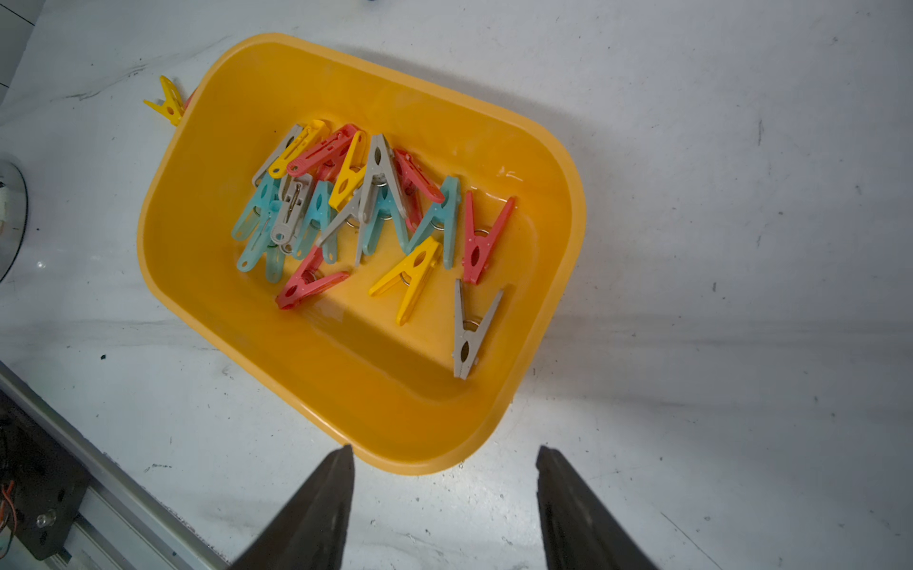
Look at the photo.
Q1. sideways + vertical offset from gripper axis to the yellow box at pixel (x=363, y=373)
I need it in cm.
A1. left 5.7, down 5.4

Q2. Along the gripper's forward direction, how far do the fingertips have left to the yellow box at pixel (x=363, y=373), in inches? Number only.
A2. 4.0

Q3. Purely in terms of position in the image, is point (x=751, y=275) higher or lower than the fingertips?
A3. higher

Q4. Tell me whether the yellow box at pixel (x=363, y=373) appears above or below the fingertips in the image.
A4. above

